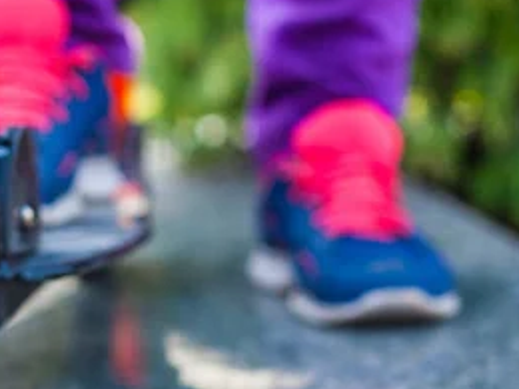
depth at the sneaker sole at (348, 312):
100.4cm.
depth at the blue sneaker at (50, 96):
94.7cm.
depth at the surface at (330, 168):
106.4cm.
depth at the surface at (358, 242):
101.7cm.
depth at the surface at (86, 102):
100.6cm.
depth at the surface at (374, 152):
105.6cm.
